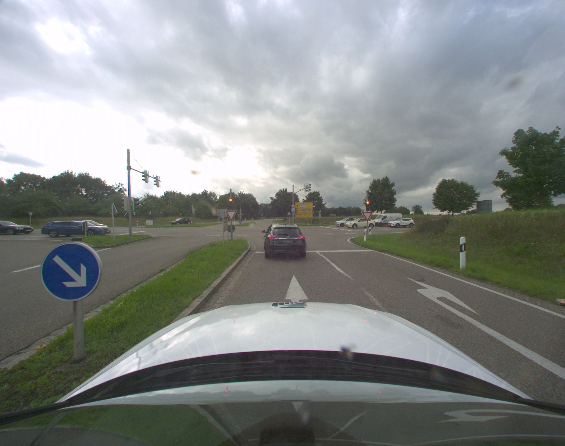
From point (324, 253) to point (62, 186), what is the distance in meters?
72.7

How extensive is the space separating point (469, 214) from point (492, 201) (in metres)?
50.0

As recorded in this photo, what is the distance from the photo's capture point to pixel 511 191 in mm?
14560

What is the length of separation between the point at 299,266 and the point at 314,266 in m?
0.67

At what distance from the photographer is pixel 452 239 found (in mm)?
10876

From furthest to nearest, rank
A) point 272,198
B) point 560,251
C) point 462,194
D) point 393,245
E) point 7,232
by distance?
point 272,198, point 462,194, point 7,232, point 393,245, point 560,251

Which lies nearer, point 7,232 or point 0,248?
point 0,248

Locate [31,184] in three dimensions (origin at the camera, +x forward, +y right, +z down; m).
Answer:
(49.49, -59.58, -8.48)

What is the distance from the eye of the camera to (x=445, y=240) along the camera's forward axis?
37.3 ft

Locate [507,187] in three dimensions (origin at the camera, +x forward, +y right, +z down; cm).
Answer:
(1483, 1553, -235)

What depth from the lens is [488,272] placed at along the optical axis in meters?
5.91

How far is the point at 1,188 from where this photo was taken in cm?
4740

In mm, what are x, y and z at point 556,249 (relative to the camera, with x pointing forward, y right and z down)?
(6659, 8503, 862)

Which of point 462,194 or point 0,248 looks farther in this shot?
point 462,194

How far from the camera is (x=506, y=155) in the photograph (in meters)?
15.1

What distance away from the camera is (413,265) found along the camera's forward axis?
728cm

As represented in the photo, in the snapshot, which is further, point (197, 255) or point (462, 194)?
point (462, 194)

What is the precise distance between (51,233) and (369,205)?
53.2 metres

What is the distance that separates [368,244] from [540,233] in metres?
7.03

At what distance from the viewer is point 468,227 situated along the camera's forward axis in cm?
1096

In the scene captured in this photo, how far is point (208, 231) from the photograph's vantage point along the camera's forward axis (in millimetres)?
25873

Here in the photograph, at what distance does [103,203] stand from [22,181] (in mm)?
17265

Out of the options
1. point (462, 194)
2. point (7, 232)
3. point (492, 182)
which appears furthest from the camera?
point (462, 194)
